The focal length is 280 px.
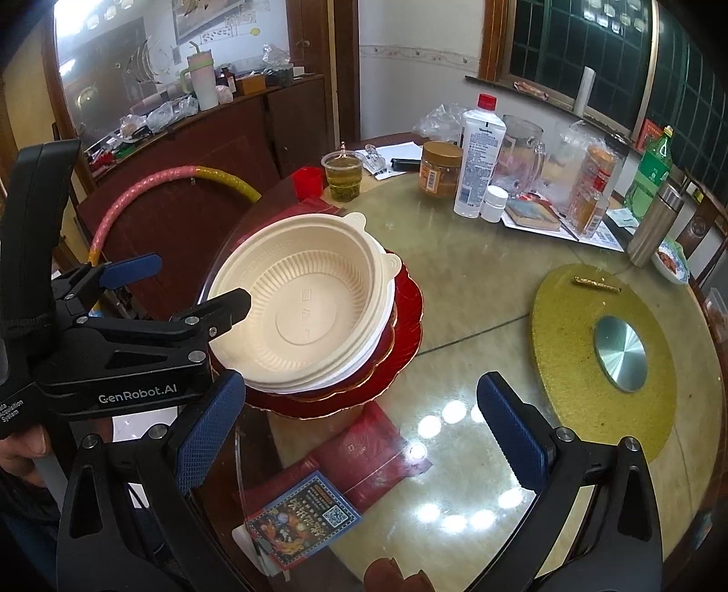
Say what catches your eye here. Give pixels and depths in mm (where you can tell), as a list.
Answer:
- card [305, 519]: 172 mm
- jar [439, 169]: 388 mm
- gold turntable [610, 351]

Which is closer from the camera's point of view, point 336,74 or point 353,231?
point 353,231

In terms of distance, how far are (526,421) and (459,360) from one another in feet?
0.742

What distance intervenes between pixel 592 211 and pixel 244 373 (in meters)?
0.558

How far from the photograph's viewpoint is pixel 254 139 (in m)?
1.000

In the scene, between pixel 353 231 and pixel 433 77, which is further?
pixel 433 77

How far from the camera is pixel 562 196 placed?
0.419 m

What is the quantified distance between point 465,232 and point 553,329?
20.9 centimetres

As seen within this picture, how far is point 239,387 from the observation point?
0.100 m

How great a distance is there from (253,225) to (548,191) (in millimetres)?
565

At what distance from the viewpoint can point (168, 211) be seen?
2.651 feet

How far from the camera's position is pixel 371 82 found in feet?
4.674

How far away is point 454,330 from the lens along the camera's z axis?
31.6 cm

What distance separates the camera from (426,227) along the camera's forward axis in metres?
0.425

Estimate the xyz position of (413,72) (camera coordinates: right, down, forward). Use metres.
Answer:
(0.314, -1.332, 1.242)

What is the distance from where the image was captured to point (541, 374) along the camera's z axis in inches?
9.98

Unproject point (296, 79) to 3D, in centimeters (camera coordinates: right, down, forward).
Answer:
(-30.8, -105.4, 102.5)

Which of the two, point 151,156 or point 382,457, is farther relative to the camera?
point 151,156
